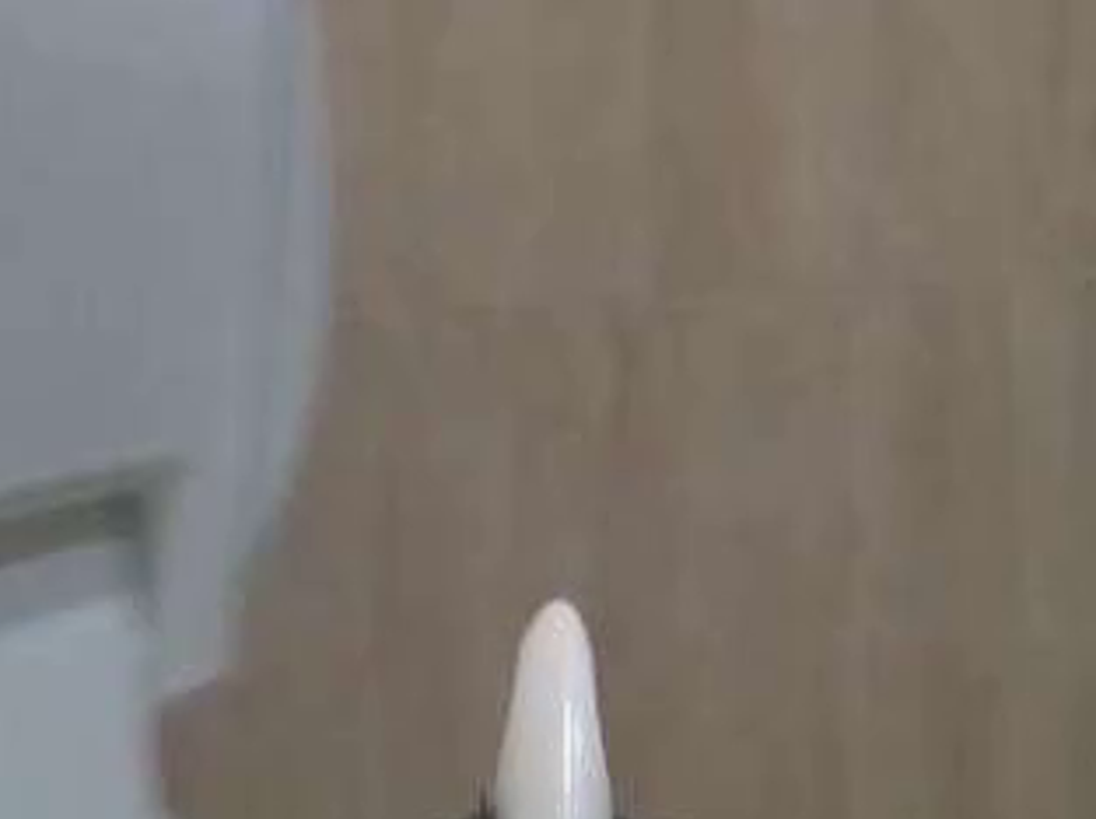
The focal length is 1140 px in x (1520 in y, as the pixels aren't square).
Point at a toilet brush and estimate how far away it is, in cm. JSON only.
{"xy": [555, 771], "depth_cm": 20.1}
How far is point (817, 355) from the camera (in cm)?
44.9
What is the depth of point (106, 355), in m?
0.217
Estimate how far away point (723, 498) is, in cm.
46.7
